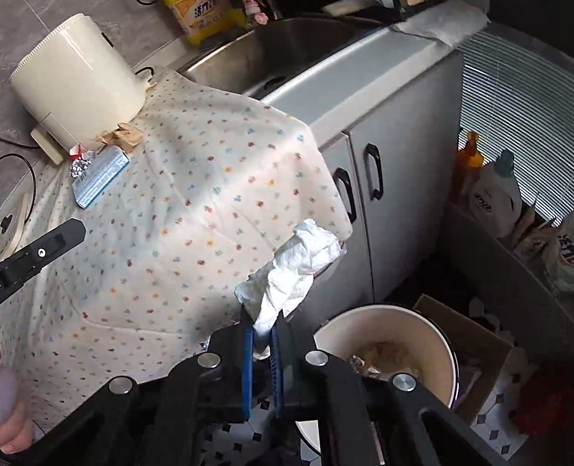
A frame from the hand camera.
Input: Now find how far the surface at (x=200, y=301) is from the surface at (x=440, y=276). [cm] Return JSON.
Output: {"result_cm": 95.5}
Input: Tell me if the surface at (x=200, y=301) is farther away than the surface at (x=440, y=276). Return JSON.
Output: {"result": false}
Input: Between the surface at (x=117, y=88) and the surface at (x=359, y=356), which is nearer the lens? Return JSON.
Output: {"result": "surface at (x=117, y=88)"}
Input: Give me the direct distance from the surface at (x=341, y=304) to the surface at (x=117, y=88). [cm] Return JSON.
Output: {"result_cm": 71.1}
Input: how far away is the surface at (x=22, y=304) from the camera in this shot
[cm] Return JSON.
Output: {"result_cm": 30.9}
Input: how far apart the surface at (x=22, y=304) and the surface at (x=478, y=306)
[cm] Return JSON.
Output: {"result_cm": 131.4}
